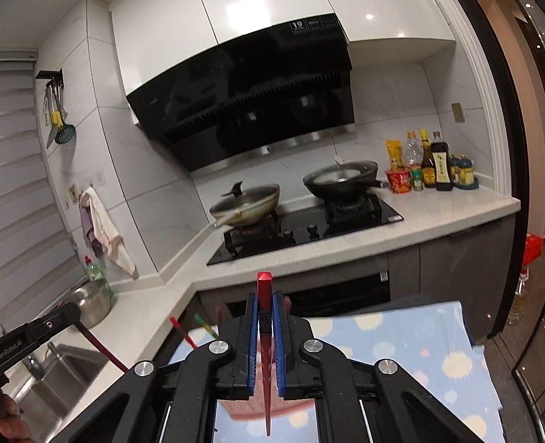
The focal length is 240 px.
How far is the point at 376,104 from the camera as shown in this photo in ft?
3.52

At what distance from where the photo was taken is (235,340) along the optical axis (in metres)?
0.08

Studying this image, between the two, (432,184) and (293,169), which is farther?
(293,169)

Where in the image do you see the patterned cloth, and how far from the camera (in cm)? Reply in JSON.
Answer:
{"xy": [412, 353], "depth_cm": 35.0}

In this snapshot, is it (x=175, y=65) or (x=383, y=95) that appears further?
(x=383, y=95)

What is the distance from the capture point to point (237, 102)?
908 millimetres

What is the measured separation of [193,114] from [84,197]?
1.830 feet

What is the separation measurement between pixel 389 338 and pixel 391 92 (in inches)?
46.94

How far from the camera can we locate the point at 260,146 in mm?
1145

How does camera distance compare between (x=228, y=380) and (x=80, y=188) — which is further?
(x=80, y=188)

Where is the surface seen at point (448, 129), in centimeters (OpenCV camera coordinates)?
(94.2, -51.1, 96.6)

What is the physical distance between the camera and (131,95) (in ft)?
2.57

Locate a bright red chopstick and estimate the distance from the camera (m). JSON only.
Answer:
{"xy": [265, 329], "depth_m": 0.116}

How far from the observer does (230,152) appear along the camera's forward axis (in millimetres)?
1161

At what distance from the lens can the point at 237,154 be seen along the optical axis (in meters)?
1.18

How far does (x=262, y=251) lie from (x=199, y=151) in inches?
24.49

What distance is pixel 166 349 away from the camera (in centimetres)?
56.7

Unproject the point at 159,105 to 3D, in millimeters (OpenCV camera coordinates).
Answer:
(-460, -492, 840)

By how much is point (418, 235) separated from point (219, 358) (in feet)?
2.50
